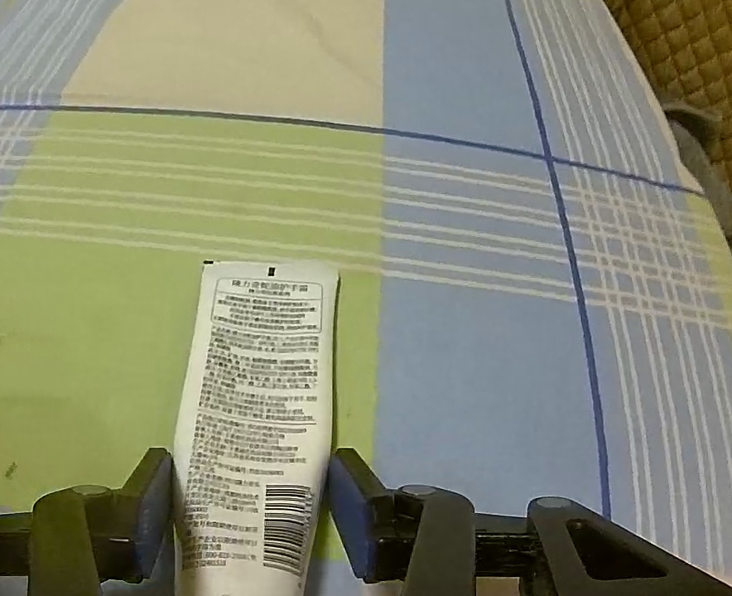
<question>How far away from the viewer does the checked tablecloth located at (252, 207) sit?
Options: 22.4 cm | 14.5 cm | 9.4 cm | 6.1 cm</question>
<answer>22.4 cm</answer>
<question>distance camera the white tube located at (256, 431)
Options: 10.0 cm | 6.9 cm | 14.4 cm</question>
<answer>14.4 cm</answer>
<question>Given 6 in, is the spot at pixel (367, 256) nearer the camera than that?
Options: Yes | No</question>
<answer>No</answer>
